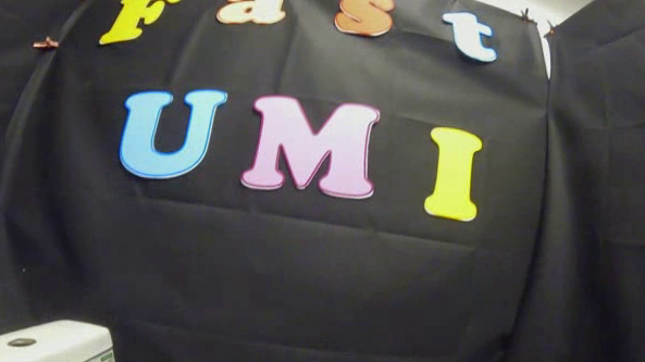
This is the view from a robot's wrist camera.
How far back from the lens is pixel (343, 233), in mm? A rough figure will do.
905

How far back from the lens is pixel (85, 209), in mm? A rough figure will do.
878

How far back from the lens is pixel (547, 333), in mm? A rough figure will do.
749

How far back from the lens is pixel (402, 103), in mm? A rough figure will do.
1006

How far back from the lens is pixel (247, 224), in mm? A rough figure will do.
899

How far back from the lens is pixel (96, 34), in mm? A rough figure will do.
1004

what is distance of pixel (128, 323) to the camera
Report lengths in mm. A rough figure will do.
831

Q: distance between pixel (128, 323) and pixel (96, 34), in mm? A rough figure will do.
1199

